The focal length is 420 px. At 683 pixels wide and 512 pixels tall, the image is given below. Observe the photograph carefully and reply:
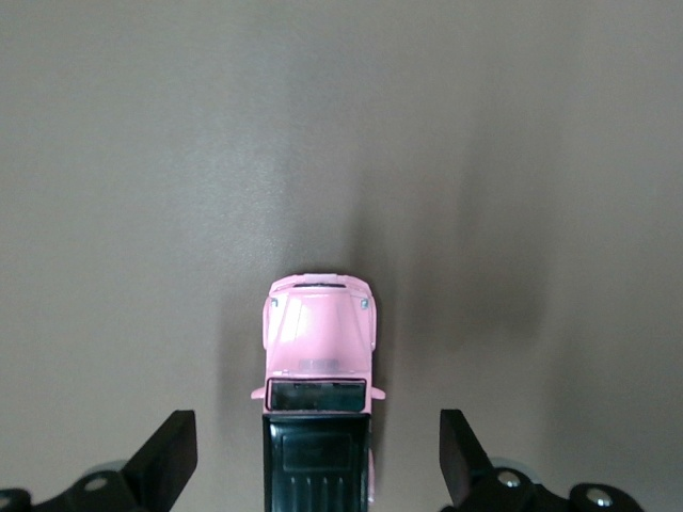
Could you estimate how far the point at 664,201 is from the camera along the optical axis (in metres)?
0.200

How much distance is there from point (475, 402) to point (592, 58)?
17.6 centimetres

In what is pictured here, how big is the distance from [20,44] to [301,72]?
12.7 cm

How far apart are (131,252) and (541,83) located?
211mm

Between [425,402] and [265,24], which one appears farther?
[425,402]

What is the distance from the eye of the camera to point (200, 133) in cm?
19.3

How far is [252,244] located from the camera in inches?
7.83

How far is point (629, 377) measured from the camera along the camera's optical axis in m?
0.210

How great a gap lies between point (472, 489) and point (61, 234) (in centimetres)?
20.4

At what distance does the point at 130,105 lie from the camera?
0.625 feet

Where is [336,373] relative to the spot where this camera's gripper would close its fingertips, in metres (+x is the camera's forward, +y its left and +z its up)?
(0.008, -0.007, 0.015)

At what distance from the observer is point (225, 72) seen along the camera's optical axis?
0.190 metres

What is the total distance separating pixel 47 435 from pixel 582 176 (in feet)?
0.966

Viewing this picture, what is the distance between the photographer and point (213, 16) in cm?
18.7

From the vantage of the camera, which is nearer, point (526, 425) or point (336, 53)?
point (336, 53)

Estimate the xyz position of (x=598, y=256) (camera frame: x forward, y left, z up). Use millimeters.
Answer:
(203, -125, 2)

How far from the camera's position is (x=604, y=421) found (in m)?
0.212

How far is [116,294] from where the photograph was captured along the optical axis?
0.200m

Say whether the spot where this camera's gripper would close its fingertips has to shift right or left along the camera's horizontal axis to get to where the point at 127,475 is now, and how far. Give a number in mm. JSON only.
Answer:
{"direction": "left", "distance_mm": 51}

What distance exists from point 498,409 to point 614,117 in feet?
0.502

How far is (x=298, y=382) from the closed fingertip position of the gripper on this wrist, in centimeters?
1.6

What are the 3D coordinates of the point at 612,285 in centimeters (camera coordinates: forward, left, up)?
(20.4, -13.3, -1.2)

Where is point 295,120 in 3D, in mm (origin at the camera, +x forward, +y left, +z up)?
(193, 23, 66)

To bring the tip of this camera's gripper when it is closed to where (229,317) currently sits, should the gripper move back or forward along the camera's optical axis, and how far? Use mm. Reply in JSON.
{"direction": "forward", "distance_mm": 38}
